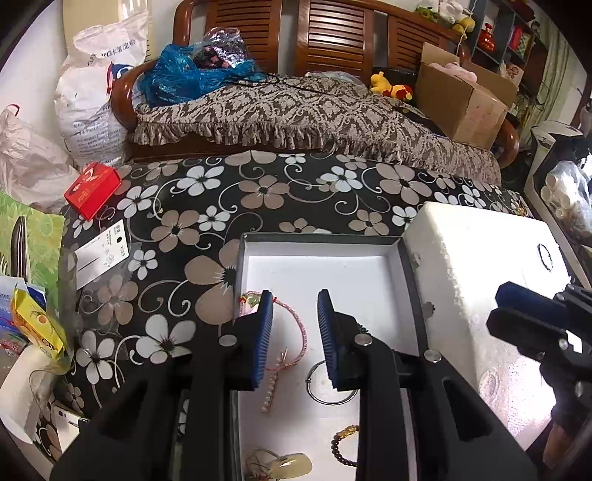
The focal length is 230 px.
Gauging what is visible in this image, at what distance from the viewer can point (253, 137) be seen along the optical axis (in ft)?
2.127

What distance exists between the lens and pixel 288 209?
292 mm

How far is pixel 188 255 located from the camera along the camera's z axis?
0.806 feet

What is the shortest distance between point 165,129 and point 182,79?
24.3cm

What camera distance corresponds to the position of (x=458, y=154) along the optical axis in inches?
25.89

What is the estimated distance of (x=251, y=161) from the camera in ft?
1.113

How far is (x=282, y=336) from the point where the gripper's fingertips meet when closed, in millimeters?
92

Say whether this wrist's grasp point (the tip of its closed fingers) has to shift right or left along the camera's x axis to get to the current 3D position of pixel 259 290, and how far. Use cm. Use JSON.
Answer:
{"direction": "left", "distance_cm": 3.3}

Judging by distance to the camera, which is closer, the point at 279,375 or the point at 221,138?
the point at 279,375

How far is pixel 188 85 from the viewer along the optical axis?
654 mm

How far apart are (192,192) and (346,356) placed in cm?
30.0

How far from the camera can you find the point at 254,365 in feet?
0.229

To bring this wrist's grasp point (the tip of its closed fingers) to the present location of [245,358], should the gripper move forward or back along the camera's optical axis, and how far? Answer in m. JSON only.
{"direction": "back", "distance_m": 0.058}

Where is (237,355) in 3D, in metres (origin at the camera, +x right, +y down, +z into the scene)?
(-0.020, 0.040, 0.074)

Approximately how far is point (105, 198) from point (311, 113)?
62.7cm

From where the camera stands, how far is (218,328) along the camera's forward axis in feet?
0.675

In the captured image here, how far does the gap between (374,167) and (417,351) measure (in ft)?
0.966

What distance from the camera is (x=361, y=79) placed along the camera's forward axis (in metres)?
0.889

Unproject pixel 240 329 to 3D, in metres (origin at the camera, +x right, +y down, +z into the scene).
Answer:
(-0.022, 0.036, 0.089)

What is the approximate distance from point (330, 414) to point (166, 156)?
2.828ft

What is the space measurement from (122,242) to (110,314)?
3.89 inches

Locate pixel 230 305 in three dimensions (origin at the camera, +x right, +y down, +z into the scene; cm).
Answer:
(-6.3, 6.3, 22.0)

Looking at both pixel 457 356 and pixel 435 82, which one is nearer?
pixel 457 356

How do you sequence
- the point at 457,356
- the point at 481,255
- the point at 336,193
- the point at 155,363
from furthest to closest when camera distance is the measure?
the point at 336,193 → the point at 481,255 → the point at 457,356 → the point at 155,363

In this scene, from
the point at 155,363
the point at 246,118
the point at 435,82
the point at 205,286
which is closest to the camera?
the point at 155,363

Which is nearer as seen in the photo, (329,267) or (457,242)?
(457,242)

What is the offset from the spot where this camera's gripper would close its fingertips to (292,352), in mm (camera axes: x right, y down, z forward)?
(0, 67, 66)
